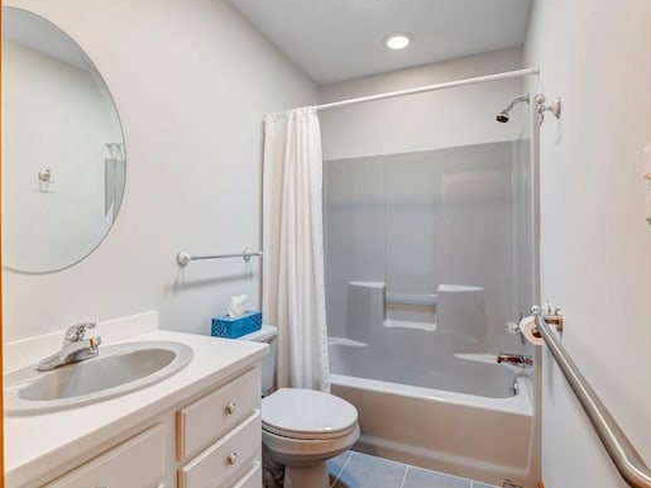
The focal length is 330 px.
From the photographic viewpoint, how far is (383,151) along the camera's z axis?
2.50 meters

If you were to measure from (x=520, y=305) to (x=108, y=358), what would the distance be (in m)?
2.12

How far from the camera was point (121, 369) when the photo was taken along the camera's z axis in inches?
43.2

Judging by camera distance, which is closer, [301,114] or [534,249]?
[534,249]

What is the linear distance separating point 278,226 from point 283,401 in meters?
0.92

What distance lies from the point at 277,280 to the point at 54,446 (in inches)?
53.2

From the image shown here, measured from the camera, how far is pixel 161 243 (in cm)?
140

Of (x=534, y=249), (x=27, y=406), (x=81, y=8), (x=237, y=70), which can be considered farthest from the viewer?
(x=237, y=70)

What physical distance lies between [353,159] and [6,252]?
2078mm

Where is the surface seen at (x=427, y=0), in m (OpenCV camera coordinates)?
(0.53, -1.26, 1.69)

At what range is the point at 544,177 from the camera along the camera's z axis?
1361 millimetres

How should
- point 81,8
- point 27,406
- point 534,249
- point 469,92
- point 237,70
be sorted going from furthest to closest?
point 469,92 → point 237,70 → point 534,249 → point 81,8 → point 27,406

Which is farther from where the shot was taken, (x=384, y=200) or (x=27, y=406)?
(x=384, y=200)

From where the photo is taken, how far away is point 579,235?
2.96ft

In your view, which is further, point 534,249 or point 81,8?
point 534,249

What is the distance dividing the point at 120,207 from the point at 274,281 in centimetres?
90

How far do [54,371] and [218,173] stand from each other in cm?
103

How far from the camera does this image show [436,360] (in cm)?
230

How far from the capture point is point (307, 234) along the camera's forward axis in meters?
1.88

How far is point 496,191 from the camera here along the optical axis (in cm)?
217

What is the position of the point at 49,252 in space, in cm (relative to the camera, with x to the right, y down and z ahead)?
(-84, 2, 107)

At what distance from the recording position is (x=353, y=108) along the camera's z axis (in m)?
2.59

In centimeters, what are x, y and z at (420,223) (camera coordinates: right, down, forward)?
(70, -15, 240)
